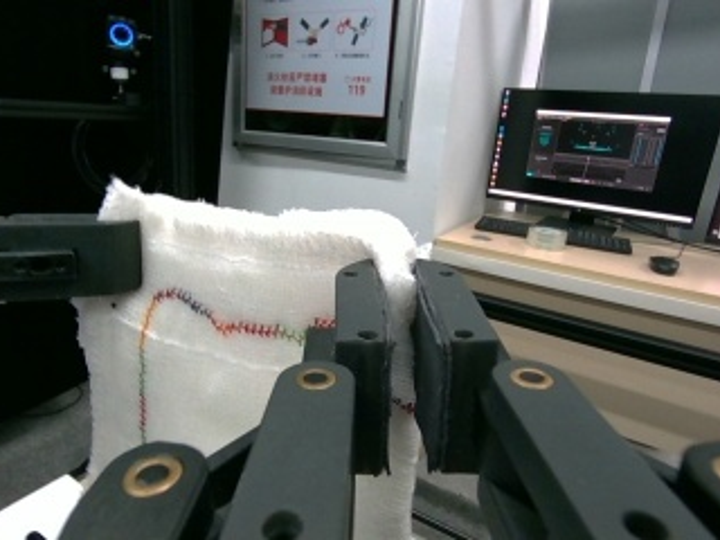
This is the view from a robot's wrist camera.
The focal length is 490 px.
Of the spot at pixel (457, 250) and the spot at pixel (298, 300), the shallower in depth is the spot at pixel (298, 300).
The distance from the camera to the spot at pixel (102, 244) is 0.153m.
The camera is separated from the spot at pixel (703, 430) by 1.153m.
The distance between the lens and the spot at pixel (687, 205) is 1.384m.
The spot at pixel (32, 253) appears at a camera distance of 0.146m.
